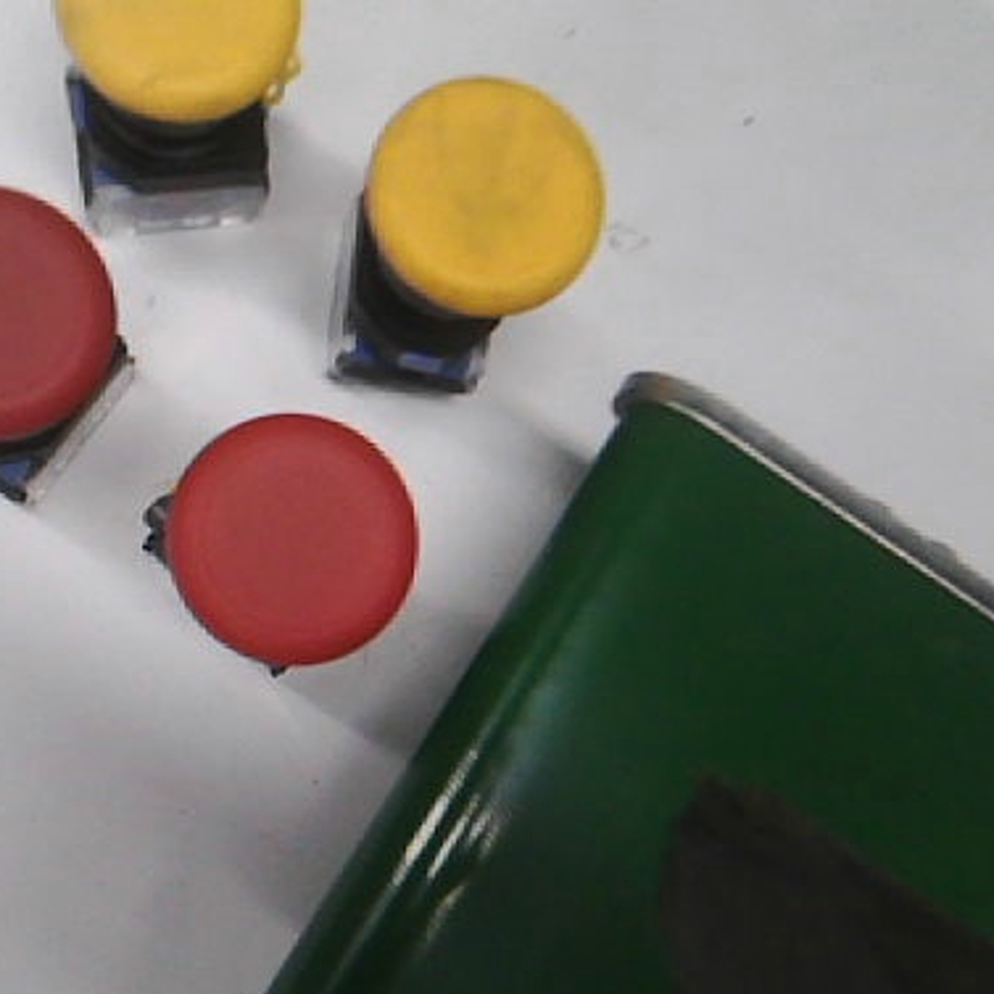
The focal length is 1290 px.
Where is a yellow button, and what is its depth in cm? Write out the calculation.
Pixel: (483, 199)
Edges: (400, 113), (568, 281)
Size in pixels = √((568 - 400)² + (281 - 113)²) = 238 px
Actual size ≈ 3.7 cm
Depth = focal length × actual size / size in pixels = 1290 × 3.7 / 238 = 20.1 cm
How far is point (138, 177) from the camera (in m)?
0.242
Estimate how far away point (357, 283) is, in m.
0.245
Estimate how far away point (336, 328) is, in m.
0.263
